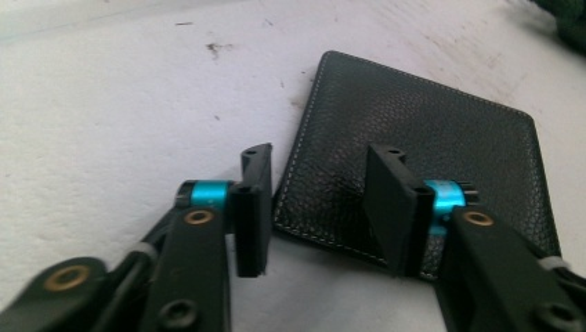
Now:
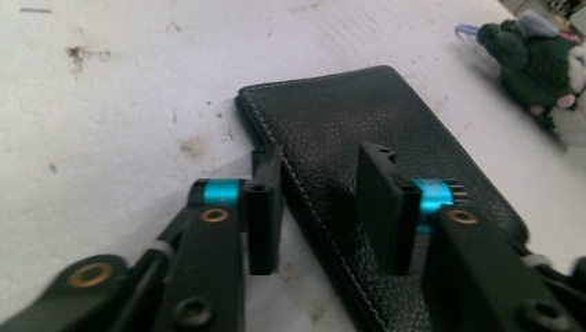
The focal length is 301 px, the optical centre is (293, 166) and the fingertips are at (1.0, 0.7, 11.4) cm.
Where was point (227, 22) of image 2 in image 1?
[303, 14]
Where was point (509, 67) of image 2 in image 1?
[564, 17]
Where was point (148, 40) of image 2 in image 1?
[253, 34]
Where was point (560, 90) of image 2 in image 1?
out of view
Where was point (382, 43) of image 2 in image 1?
[431, 15]
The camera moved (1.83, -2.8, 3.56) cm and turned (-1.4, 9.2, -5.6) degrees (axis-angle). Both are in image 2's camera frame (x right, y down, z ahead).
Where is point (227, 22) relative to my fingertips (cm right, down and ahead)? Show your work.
Same point in image 1: (303, 14)
Lens distortion: small
Corrected for the turn = (303, 14) rotated by (1.4, -9.2, 5.6) degrees = (270, 3)
Parallax in x = 270 - 227 = 43 px
Pixels from centre = 270 - 293 = -23 px
Depth = (focal length * move right - pixels from centre * move ahead) / parallax = (301 * 1.83 - (-23) * 3.56) / 43 = (550.83 - (-81.88)) / 43 = 632.71 / 43 = 14.7 cm
Right of the camera = (x - centre x) * depth / focal length = (227 - 293) * 14.7 / 301 = -3.2 cm
Down from the camera = (y - centre y) * depth / focal length = (22 - 166) * 14.7 / 301 = -7.0 cm
Offset = (right, down, depth) - fingertips = (-3.2, -7.0, 14.7) - (1.0, 0.7, 11.4) = (-4.2, -7.7, 3.3) cm
Between the fingers? no
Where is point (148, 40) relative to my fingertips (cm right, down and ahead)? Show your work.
Same point in image 1: (253, 34)
Lens distortion: small
Corrected for the turn = (253, 34) rotated by (1.4, -9.2, 5.6) degrees = (216, 15)
Parallax in x = 216 - 148 = 68 px
Pixels from centre = 216 - 293 = -77 px
Depth = (focal length * move right - pixels from centre * move ahead) / parallax = (301 * 1.83 - (-77) * 3.56) / 68 = (550.83 - (-274.12)) / 68 = 824.95 / 68 = 12.1 cm
Right of the camera = (x - centre x) * depth / focal length = (148 - 293) * 12.1 / 301 = -5.8 cm
Down from the camera = (y - centre y) * depth / focal length = (40 - 166) * 12.1 / 301 = -5.1 cm
Offset = (right, down, depth) - fingertips = (-5.8, -5.1, 12.1) - (1.0, 0.7, 11.4) = (-6.8, -5.8, 0.7) cm
Between the fingers? no
